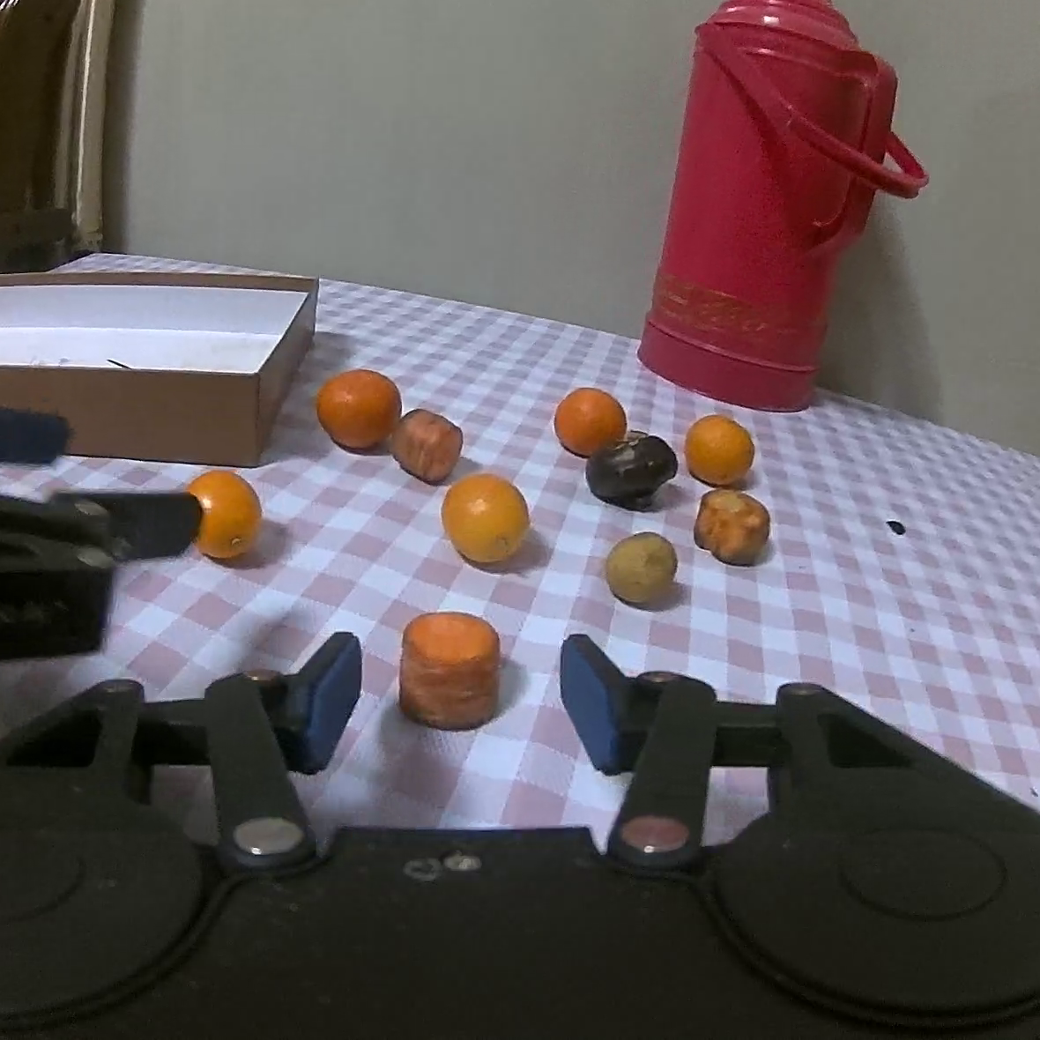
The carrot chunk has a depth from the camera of 16.4 cm.
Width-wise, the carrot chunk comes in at 2.8 cm.
